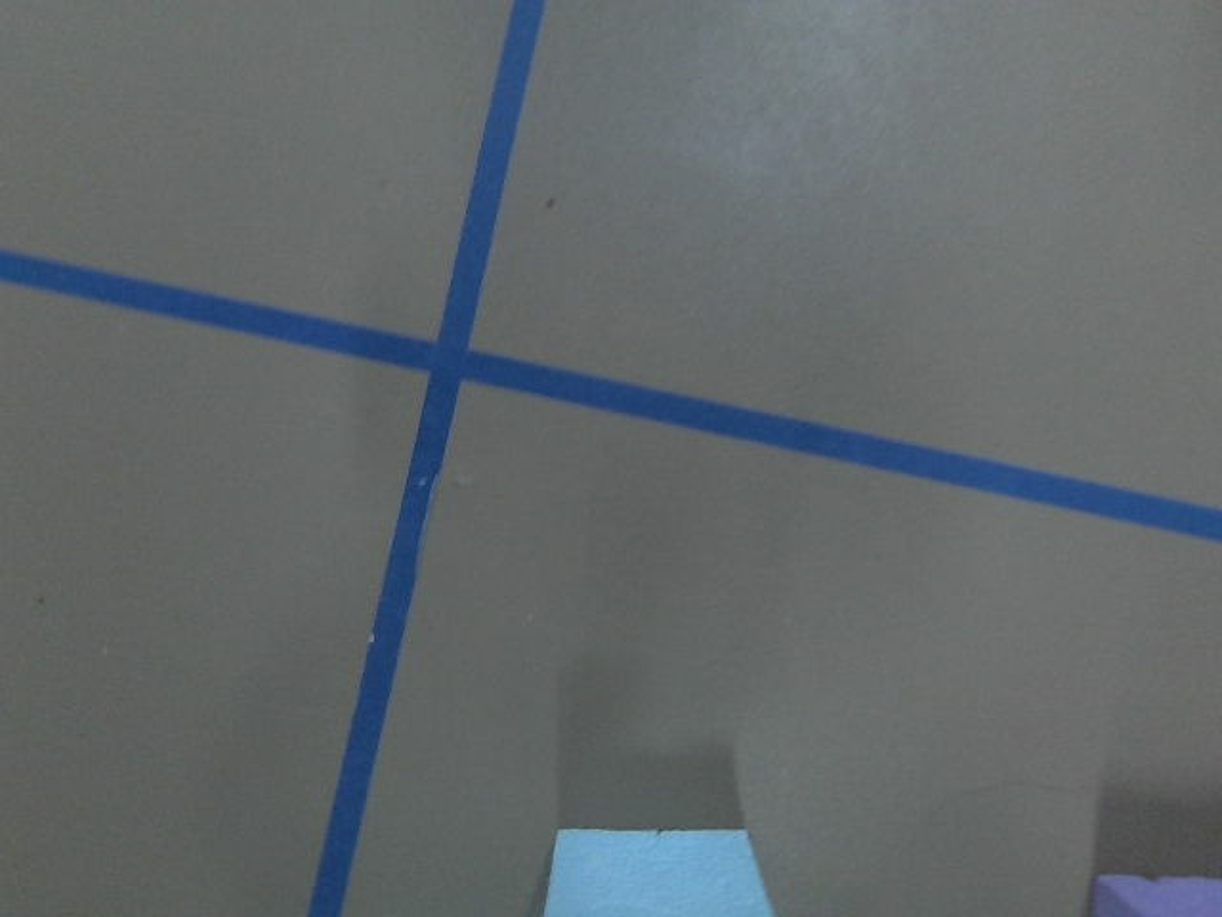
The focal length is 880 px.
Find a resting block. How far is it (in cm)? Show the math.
Position in the image: (608, 874)
Edges: (552, 873), (757, 873)
Span in the image = 757 - 552 = 205 px
Real span ≈ 5.8 cm
Depth = focal length · real span / span in the image = 880 · 5.8 / 205 = 24.9 cm
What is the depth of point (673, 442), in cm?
27.9
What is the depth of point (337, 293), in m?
0.28
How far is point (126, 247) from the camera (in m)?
0.28
